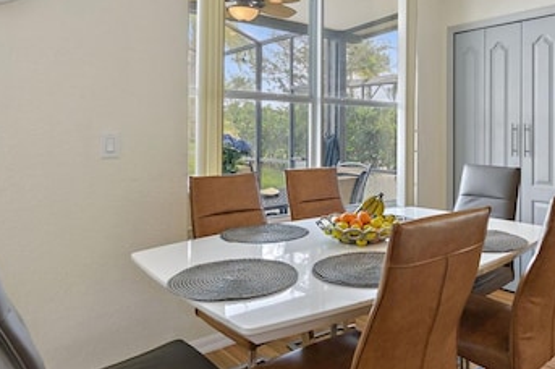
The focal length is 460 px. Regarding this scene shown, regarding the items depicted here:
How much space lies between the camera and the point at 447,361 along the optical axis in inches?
50.2

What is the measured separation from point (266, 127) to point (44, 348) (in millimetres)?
1595

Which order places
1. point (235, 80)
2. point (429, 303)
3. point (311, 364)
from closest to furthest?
point (429, 303), point (311, 364), point (235, 80)

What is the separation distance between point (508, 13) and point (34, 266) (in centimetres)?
332

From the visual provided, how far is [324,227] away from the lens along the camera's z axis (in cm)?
195

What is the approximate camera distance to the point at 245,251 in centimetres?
184

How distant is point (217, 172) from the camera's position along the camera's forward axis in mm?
2657

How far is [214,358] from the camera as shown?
2653 mm

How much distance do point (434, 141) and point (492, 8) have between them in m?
1.17

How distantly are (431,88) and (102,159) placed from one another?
2.56 meters

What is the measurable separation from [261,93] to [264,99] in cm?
5

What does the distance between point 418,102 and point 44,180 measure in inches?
103

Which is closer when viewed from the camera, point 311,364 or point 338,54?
point 311,364

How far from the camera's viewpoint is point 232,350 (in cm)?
273

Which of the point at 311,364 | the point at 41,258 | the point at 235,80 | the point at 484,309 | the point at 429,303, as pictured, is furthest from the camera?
the point at 235,80

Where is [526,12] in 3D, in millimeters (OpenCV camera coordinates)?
(1818, -1257, 2959)

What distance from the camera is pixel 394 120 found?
11.8 feet

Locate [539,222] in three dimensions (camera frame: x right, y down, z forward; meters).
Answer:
(1.90, 0.28, 3.08)

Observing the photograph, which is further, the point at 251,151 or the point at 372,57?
the point at 372,57

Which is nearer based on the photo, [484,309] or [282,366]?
[282,366]

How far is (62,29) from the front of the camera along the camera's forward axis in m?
2.15

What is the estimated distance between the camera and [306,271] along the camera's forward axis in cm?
158

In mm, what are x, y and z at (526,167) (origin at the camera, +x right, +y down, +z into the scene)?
(1845, -122, 3117)
